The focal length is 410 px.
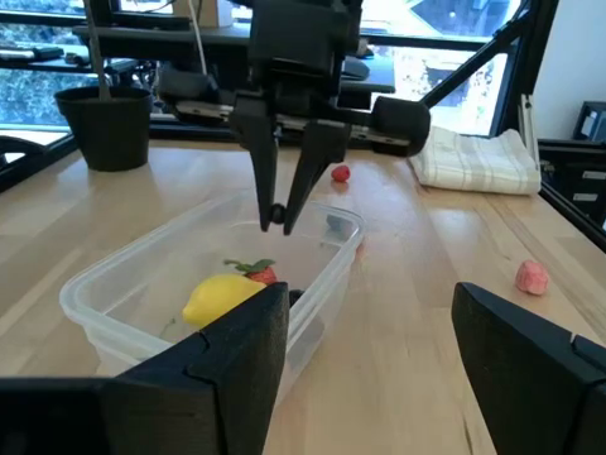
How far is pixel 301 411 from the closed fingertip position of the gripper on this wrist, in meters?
0.169

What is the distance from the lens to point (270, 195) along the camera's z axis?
0.283m

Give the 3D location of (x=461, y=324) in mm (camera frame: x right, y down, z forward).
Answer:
(39, 24, 96)

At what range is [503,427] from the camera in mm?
77

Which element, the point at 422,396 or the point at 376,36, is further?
the point at 376,36

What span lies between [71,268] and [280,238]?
0.630ft

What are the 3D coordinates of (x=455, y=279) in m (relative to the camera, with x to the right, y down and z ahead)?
(0.144, 0.049, 0.375)

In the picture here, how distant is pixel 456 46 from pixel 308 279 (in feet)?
10.131

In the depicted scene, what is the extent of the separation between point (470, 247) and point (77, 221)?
0.422 m

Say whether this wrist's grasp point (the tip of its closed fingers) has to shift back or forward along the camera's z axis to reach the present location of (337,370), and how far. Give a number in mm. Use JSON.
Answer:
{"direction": "forward", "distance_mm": 169}

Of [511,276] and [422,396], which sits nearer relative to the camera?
[422,396]

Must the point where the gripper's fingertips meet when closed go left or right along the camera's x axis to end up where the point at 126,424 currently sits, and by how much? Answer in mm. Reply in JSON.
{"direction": "left", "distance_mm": 36}

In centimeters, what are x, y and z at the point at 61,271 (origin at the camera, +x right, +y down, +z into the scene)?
(-21.0, 3.8, 37.2)

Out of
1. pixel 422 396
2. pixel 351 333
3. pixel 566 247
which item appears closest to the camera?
pixel 422 396

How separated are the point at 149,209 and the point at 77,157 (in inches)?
8.82

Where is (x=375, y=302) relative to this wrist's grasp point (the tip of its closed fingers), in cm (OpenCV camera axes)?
(4.4, 4.4, 23.6)

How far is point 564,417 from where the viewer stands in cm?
5.9

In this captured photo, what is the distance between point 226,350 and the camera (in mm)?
69

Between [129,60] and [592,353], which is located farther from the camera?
[129,60]

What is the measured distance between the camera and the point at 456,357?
0.289 meters

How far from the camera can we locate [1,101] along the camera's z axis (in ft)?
9.419

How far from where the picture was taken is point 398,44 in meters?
2.920

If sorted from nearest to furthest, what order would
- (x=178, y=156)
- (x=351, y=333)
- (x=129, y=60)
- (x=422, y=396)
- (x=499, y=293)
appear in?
(x=422, y=396)
(x=351, y=333)
(x=499, y=293)
(x=178, y=156)
(x=129, y=60)

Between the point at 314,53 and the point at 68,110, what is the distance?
0.422 meters

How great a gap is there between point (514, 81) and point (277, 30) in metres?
0.525

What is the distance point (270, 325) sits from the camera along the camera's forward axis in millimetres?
88

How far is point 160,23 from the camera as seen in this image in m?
1.000
